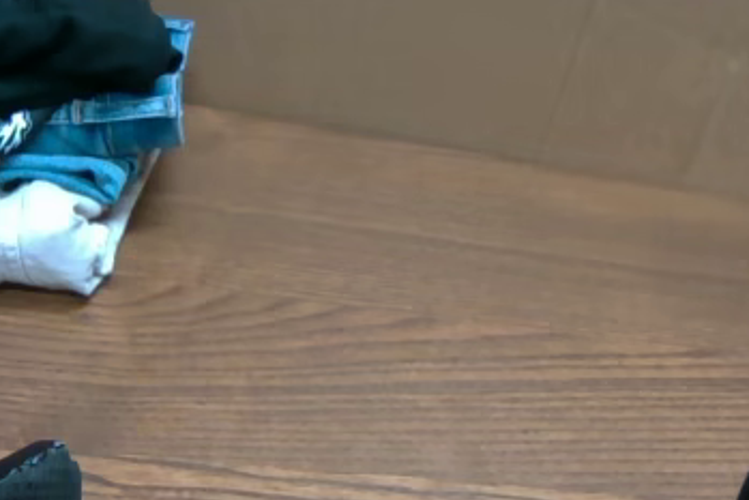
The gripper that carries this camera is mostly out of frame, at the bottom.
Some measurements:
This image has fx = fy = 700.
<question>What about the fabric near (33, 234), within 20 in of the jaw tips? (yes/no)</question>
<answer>yes</answer>
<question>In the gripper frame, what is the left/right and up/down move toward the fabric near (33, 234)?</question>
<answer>left by 7.0 in; down by 2.7 in</answer>
